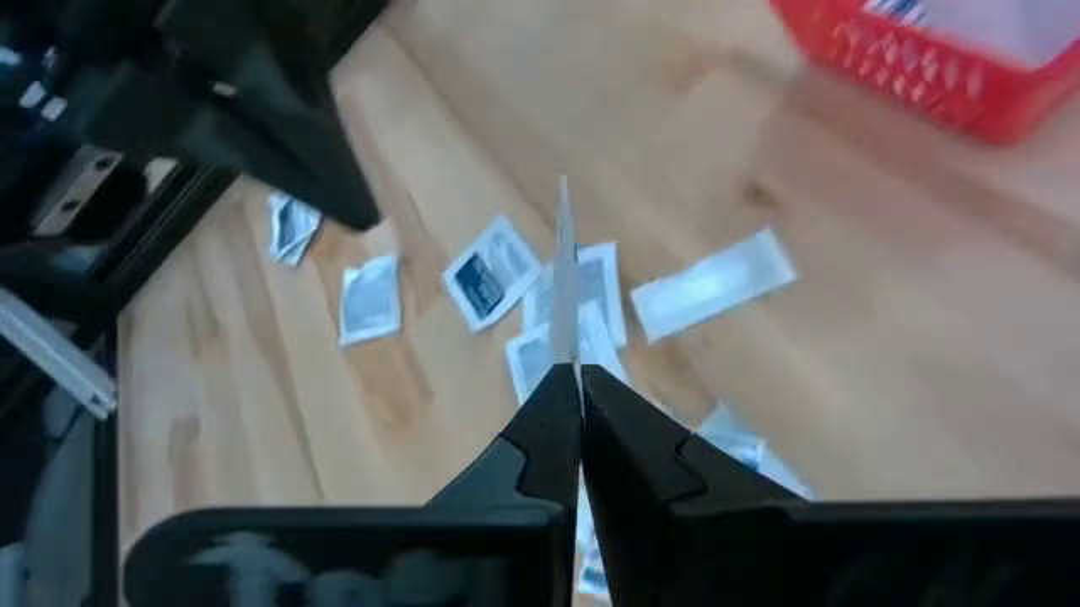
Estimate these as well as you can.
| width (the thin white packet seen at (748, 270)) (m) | 0.02 |
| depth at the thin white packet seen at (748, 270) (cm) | 21 |
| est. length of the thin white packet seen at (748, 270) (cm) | 6 |
